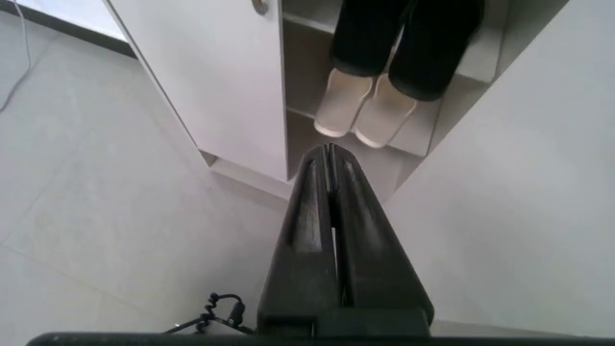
How far away from the viewer does the point at x=305, y=95 sit, in m? Tell me briefly.
Roughly 0.624 m from the viewpoint.

